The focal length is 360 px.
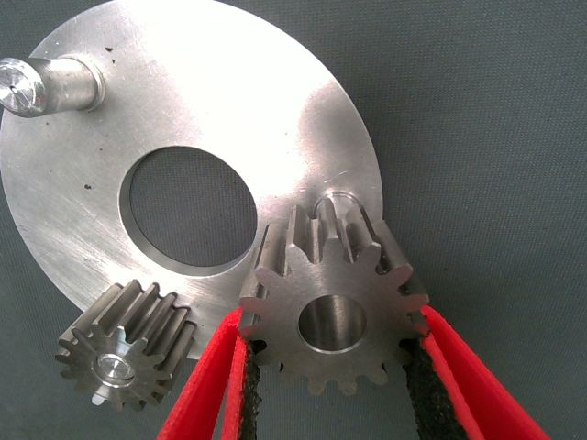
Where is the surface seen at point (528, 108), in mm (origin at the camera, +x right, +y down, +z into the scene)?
(73, -37, 109)

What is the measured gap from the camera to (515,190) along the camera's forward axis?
12.0cm

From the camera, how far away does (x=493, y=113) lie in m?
0.110

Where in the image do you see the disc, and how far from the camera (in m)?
(228, 101), 0.108 m

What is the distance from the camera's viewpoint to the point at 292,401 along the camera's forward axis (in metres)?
0.167

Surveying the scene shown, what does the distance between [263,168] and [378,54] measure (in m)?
0.049

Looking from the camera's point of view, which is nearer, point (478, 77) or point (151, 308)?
point (478, 77)

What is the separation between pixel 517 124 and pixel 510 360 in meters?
0.099

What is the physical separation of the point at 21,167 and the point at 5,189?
0.012 meters

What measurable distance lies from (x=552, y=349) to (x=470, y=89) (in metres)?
0.114

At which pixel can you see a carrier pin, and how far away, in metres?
[335, 203], 0.109 metres

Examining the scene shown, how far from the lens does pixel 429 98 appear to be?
0.110 meters

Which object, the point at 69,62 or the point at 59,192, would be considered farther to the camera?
the point at 59,192

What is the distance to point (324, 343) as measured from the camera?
0.081 m

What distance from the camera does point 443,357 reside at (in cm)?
7.2

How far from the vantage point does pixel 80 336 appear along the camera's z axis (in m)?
0.112

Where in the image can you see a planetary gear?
[333,308]

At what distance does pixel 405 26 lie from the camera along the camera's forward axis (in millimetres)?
102

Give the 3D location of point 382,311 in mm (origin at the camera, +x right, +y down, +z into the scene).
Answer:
(18, 18, 75)

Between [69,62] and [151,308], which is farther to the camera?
[151,308]
